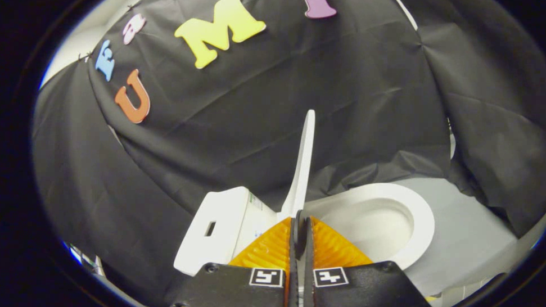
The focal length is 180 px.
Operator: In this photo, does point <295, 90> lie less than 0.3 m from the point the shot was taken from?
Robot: no
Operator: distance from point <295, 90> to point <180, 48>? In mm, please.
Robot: The distance separating point <295, 90> and point <180, 48> is roughly 581 mm.
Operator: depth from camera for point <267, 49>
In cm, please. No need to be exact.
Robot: The distance from the camera to point <267, 49> is 59 cm.
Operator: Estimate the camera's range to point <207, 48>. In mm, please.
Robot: In this image, the depth of point <207, 48> is roughly 589 mm.
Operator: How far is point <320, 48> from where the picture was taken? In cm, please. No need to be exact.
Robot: Looking through the camera, point <320, 48> is about 56 cm away.
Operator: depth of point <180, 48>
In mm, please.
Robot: The z-distance from the camera to point <180, 48> is 590 mm.
